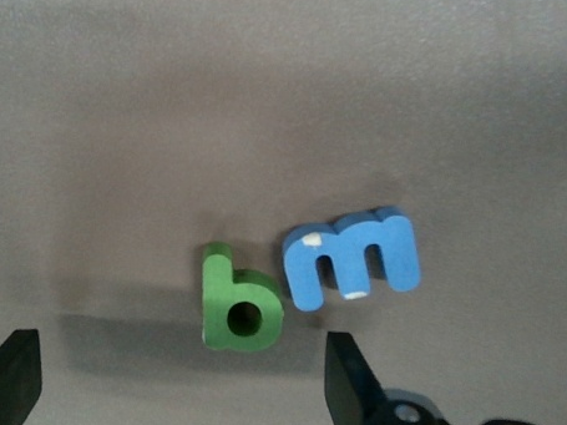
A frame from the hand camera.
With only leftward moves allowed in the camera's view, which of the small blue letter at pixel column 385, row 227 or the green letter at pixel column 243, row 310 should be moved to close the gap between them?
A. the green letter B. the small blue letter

B

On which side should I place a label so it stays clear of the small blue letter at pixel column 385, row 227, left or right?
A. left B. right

A

